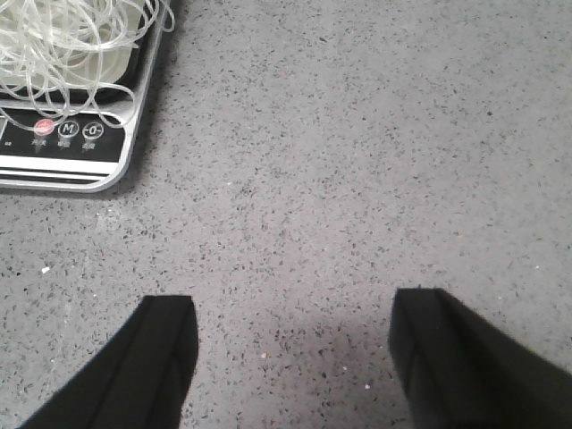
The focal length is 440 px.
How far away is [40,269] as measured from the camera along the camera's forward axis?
0.247 metres

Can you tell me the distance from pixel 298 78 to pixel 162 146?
106 mm

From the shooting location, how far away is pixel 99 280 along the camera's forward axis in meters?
0.245

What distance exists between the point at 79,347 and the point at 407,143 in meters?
0.225

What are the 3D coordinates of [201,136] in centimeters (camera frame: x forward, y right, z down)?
(28.7, -5.3, -4.4)

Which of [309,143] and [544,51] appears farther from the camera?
[544,51]

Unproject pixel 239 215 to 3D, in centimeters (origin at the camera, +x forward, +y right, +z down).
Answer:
(26.2, -2.6, 0.7)

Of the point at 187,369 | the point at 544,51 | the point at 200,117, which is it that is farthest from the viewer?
the point at 544,51

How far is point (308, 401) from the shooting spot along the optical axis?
0.218m

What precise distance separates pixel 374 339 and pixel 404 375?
13.8 cm

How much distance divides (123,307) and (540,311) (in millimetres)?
224

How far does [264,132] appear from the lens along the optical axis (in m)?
0.289

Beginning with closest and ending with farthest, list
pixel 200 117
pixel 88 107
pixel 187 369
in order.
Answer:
pixel 187 369 < pixel 88 107 < pixel 200 117

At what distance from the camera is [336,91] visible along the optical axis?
12.01 inches

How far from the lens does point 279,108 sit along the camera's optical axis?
0.978 ft

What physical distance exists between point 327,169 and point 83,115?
15.2 cm

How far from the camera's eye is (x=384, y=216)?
0.263 meters

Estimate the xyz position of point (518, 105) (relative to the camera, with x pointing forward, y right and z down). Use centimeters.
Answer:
(30.1, 16.0, -6.7)

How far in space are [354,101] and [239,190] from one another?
0.103 metres

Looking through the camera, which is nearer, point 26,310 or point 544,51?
point 26,310

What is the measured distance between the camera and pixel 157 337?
90 mm

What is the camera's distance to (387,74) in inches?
12.29

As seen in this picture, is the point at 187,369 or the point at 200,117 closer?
the point at 187,369
